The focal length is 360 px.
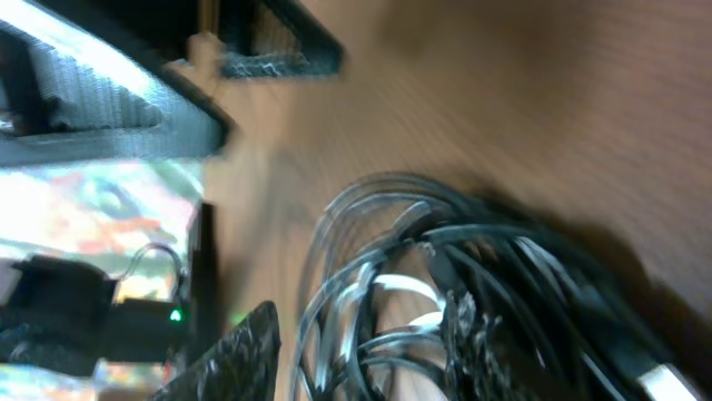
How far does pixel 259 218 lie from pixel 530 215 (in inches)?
10.41

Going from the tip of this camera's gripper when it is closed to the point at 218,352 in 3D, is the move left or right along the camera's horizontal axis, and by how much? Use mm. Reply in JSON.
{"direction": "left", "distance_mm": 25}

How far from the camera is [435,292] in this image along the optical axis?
14.0cm

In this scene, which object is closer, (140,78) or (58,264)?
(140,78)

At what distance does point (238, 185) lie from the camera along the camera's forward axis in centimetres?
43.6

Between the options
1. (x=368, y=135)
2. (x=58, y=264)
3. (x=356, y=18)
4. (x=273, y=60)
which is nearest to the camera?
(x=273, y=60)

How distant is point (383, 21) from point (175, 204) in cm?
86.0

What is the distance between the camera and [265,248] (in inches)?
12.10

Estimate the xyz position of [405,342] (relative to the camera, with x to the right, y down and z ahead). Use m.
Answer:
(0.022, 0.059, 0.148)

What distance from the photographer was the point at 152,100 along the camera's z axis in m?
0.099

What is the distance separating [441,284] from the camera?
0.450ft

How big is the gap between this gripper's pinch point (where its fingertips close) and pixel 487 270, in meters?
0.051

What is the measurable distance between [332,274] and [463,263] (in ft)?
0.317

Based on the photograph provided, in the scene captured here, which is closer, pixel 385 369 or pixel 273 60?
pixel 385 369

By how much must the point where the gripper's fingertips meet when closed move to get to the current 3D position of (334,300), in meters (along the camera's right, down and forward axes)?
(-0.010, 0.020, 0.099)

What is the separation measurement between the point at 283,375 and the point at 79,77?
0.195 metres

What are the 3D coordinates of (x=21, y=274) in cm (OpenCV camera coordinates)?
(-28.2, 6.4, 30.4)

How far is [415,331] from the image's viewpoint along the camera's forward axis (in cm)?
14.4

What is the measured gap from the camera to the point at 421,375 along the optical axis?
137 millimetres

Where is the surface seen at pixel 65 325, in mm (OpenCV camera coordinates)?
(-240, 106, 298)

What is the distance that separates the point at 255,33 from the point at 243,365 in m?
0.172

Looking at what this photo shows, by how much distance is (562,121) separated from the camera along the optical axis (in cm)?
11.5

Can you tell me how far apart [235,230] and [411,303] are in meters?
0.296

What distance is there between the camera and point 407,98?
0.622 feet

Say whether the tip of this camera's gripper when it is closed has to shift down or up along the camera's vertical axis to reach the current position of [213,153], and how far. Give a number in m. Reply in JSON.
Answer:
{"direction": "up", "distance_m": 0.048}

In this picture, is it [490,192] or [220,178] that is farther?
[220,178]

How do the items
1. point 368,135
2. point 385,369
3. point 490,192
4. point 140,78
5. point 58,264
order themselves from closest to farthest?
point 140,78
point 490,192
point 385,369
point 368,135
point 58,264
